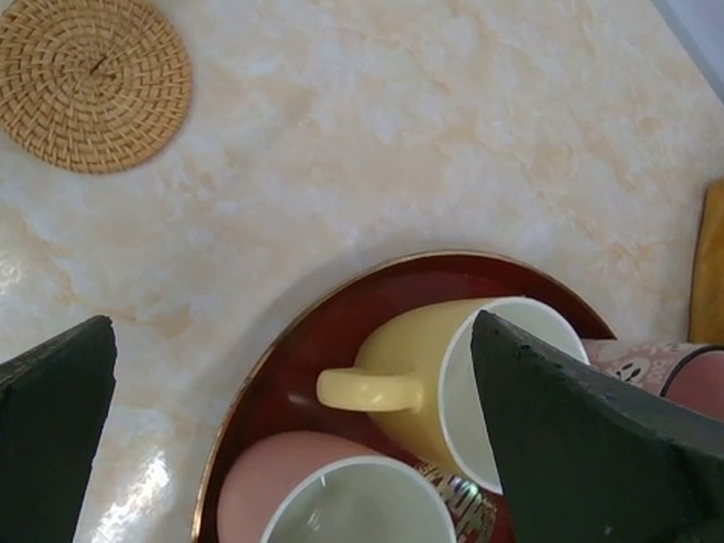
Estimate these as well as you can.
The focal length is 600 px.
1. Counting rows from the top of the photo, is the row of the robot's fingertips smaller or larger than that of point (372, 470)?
Smaller.
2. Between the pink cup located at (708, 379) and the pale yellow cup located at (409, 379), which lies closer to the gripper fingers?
The pale yellow cup.
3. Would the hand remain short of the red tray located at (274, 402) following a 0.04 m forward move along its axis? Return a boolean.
True
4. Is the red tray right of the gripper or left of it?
Left.
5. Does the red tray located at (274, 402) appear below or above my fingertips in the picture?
Below.
